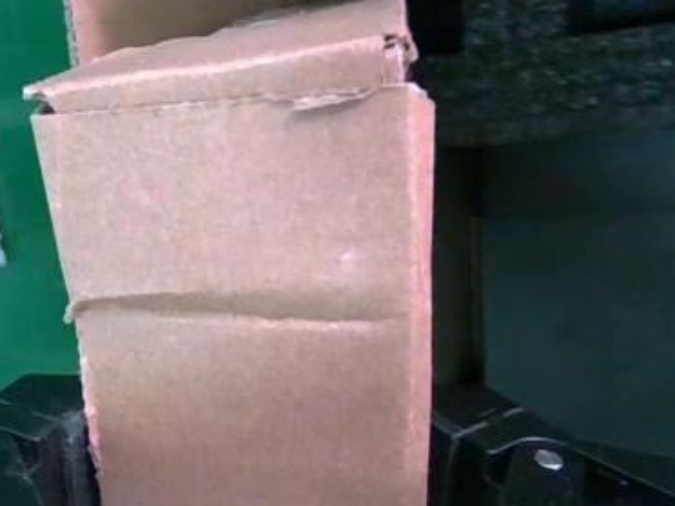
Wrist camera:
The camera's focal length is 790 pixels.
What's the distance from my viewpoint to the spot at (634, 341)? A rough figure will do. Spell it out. sixteen inches
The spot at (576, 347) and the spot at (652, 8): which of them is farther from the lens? the spot at (576, 347)
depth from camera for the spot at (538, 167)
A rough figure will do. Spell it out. sixteen inches
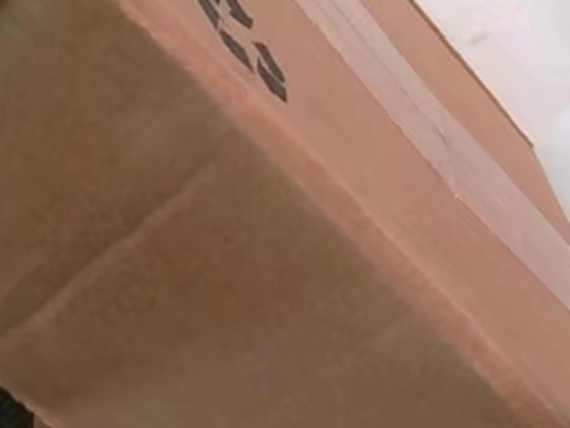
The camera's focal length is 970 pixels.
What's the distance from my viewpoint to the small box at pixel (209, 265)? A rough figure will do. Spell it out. five inches
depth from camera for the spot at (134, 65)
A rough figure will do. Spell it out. four inches
